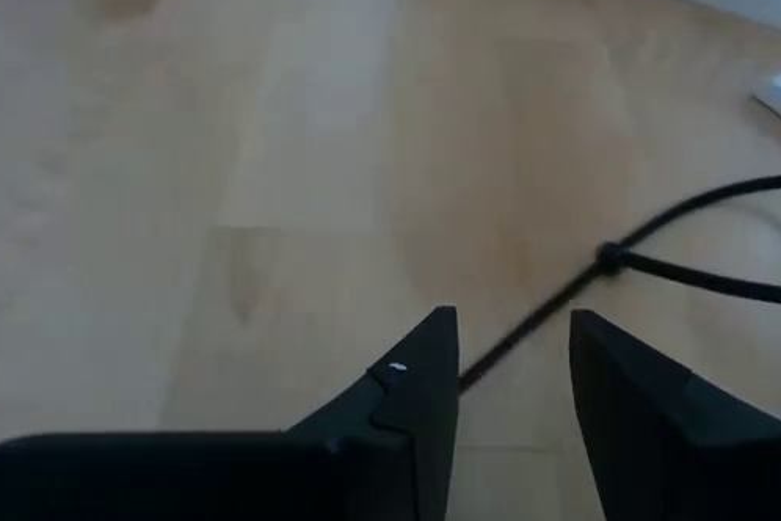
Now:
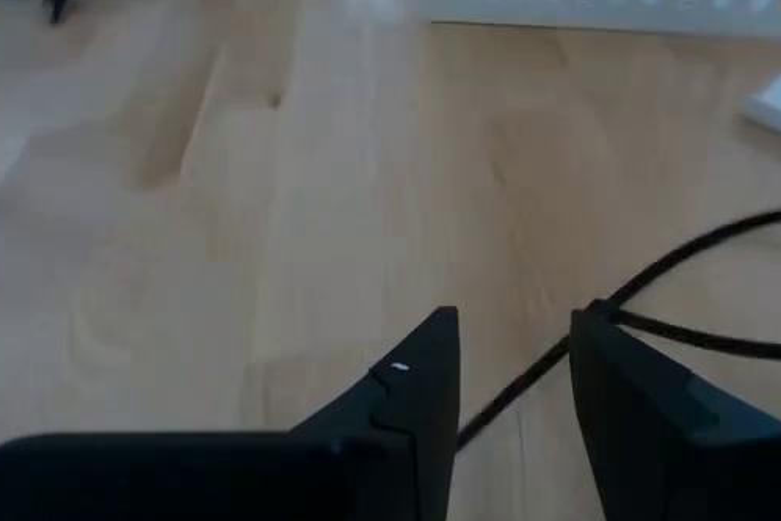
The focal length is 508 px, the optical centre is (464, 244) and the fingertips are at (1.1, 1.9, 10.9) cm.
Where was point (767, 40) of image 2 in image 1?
out of view
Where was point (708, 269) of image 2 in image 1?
[707, 223]
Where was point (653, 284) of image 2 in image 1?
[658, 232]
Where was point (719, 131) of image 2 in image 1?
[726, 108]
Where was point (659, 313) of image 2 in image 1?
[664, 255]
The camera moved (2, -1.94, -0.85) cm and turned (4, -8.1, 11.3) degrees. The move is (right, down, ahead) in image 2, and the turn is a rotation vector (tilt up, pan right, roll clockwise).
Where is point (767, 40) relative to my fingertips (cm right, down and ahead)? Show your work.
Match in image 1: out of view, so can't triangulate
Estimated depth ≈ 21.5 cm
Right of the camera ≈ 13.0 cm
Down from the camera ≈ -8.8 cm
From the fingertips = (right, down, depth) − fingertips = (13.0, -8.8, 21.5) − (1.1, 1.9, 10.9) = (11.9, -10.7, 10.6) cm
Between the fingers? no
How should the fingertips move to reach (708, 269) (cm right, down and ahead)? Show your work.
Match in image 1: (707, 223)
Lens distortion: small
Corrected for the turn = (707, 223) rotated by (-4, 8.1, -11.3) degrees = (794, 200)
Shift in x = 794 − 708 = 86 px
Pixels from centre = 794 − 464 = 330 px
Depth = (focal length × move right − pixels from centre × move ahead) / shift = (508 × 2 − 330 × (-0.85)) / 86 = (1016 − (-280.5)) / 86 = 1296.5 / 86 = 15.1 cm
Right of the camera = (x − centre x) × depth / focal length = (708 − 464) × 15.1 / 508 = 7.3 cm
Down from the camera = (y − centre y) × depth / focal length = (269 − 244) × 15.1 / 508 = 0.7 cm
From the fingertips = (right, down, depth) − fingertips = (7.3, 0.7, 15.1) − (1.1, 1.9, 10.9) = (6.2, -1.2, 4.2) cm
Between the fingers? no
